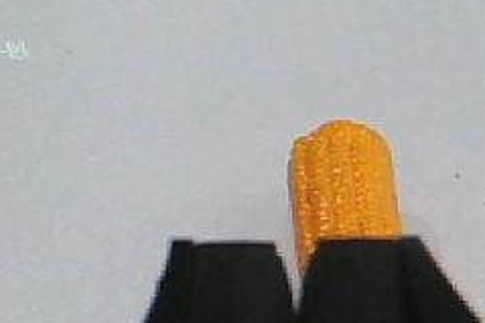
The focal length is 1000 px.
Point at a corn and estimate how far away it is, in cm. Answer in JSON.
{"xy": [343, 183], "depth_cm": 39.0}
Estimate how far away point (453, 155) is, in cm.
46.6
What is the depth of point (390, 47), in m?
0.581
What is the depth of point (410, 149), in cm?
48.0
